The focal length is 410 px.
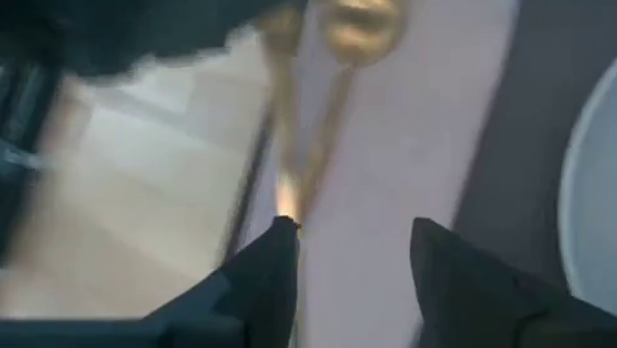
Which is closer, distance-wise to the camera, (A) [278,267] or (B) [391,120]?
(A) [278,267]

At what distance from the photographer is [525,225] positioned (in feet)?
0.647

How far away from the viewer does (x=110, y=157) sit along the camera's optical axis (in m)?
0.344

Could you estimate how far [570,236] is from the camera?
165mm

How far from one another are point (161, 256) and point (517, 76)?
0.853ft

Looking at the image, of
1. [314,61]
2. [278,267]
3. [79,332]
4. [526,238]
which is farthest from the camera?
[314,61]

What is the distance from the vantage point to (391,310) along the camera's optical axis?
21.6 centimetres

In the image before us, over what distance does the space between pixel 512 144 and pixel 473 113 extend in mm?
27

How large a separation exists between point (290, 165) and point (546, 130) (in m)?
0.147

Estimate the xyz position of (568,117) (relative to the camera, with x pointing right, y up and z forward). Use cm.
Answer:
(13.0, 2.8, 19.9)

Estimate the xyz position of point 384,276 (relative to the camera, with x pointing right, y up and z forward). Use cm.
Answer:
(4.2, -5.6, 22.1)

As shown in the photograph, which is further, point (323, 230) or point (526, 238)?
point (323, 230)

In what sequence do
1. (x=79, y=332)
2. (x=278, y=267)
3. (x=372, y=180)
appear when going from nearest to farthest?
1. (x=79, y=332)
2. (x=278, y=267)
3. (x=372, y=180)

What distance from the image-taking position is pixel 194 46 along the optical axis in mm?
136

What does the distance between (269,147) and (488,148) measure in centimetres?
13.4

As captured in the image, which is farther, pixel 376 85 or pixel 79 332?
pixel 376 85

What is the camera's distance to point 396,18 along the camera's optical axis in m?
0.244

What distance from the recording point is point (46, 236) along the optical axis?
0.361m

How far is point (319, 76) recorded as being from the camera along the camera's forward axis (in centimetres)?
26.7

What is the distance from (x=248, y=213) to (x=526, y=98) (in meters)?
0.176

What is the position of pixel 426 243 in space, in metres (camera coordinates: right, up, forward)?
(0.026, -0.015, 0.089)

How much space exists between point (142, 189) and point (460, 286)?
0.293 metres

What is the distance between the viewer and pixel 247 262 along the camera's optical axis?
3.02 inches
